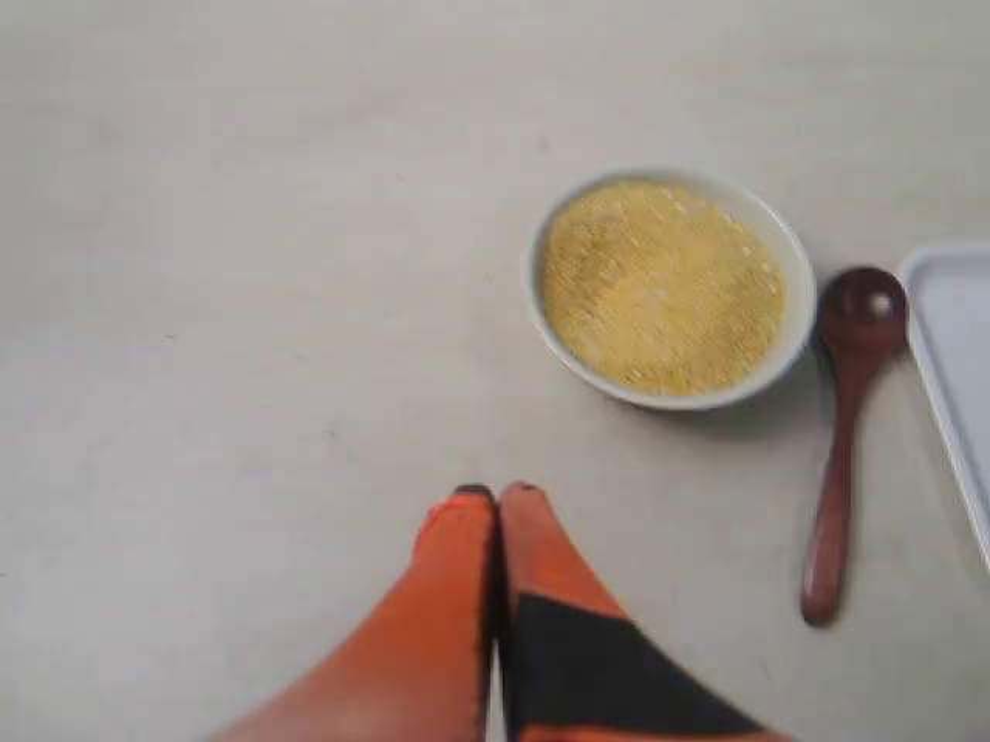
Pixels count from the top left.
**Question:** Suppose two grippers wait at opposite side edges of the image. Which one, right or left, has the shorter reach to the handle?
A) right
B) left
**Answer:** A)

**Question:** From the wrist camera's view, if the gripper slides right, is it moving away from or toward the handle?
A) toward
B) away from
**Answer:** A)

